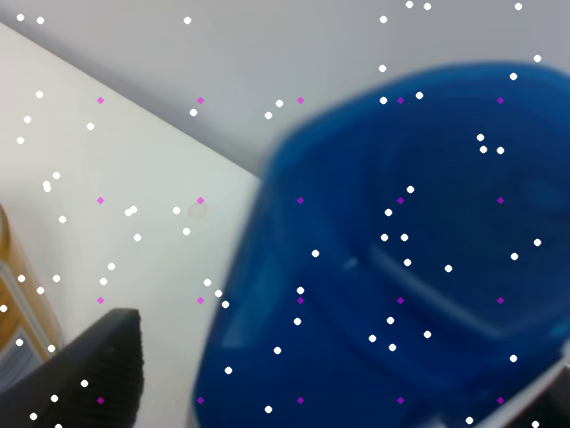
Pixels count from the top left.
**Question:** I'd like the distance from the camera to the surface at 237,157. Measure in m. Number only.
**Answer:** 0.283

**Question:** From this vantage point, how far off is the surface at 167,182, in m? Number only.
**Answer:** 0.258

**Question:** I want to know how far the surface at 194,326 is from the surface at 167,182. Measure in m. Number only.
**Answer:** 0.077

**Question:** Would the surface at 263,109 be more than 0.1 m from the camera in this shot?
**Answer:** yes

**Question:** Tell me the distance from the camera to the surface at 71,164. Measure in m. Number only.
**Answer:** 0.259

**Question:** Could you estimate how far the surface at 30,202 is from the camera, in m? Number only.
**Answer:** 0.244

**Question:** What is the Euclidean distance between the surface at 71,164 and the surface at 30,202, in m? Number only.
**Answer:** 0.027

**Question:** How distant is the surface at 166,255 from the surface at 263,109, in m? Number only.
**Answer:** 0.080

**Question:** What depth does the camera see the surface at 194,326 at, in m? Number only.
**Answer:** 0.215

